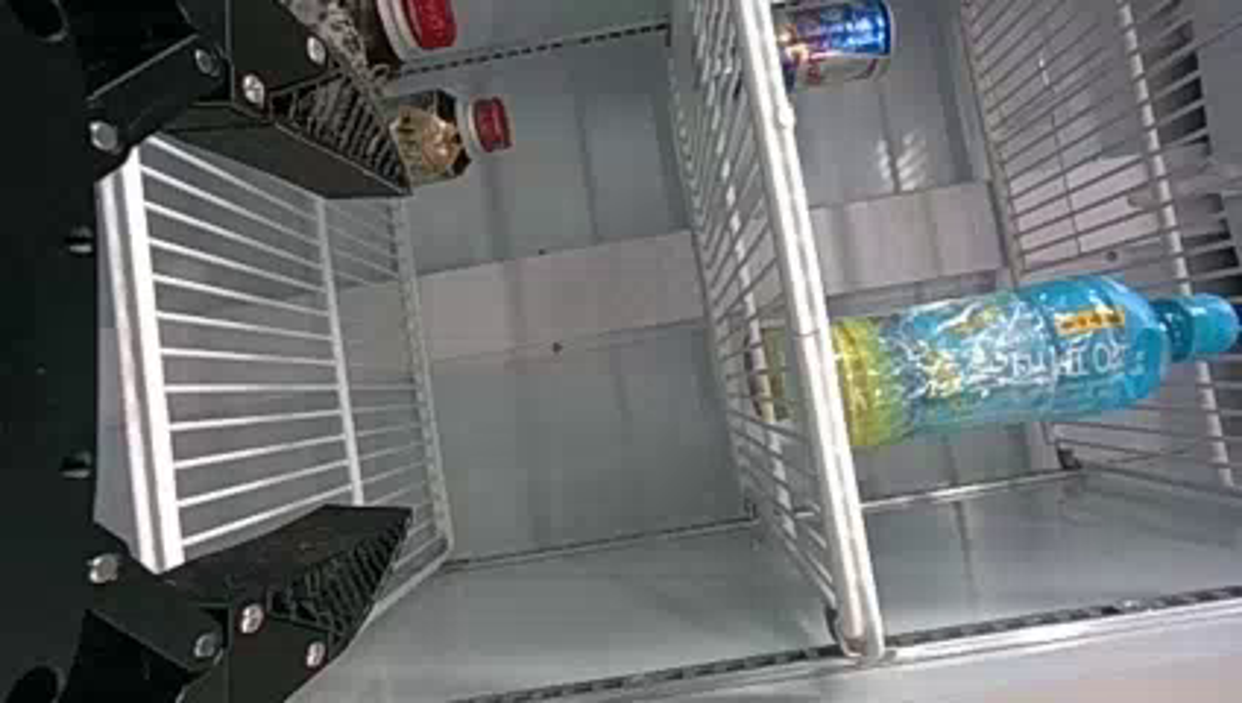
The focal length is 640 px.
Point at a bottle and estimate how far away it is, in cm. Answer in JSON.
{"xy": [1058, 350], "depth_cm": 28.8}
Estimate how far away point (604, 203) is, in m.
0.624
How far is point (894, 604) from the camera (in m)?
0.332
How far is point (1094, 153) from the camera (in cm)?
53.0
